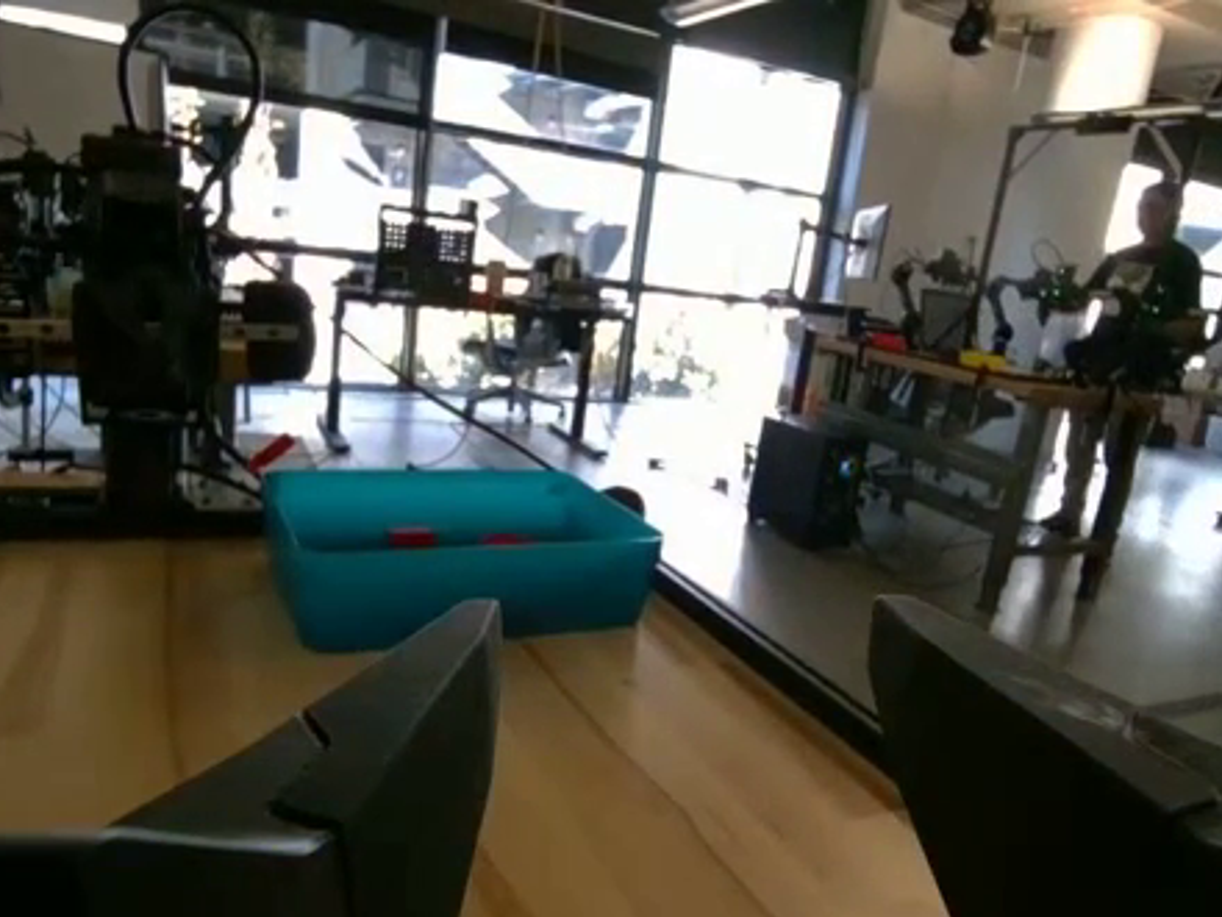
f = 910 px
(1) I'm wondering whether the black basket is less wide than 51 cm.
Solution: Yes.
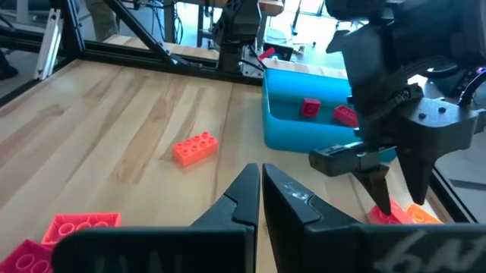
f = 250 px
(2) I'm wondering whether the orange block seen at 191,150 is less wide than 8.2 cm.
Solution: Yes.
